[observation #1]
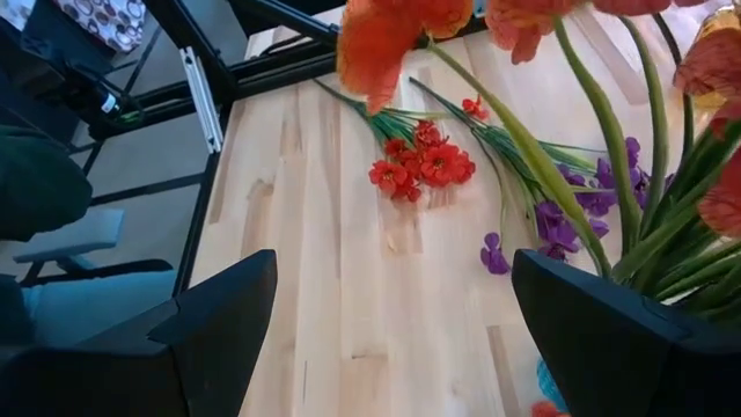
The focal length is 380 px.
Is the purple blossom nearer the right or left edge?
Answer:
Right.
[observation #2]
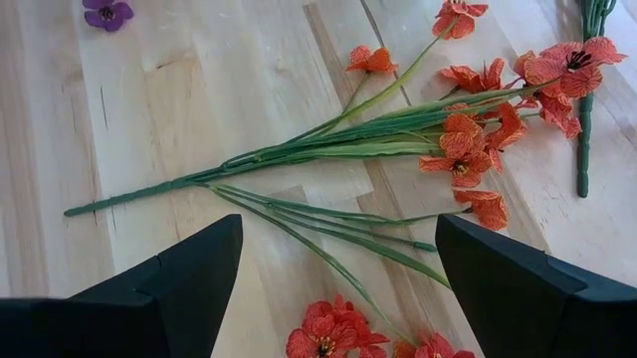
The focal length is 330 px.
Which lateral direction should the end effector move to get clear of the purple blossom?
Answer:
Right.
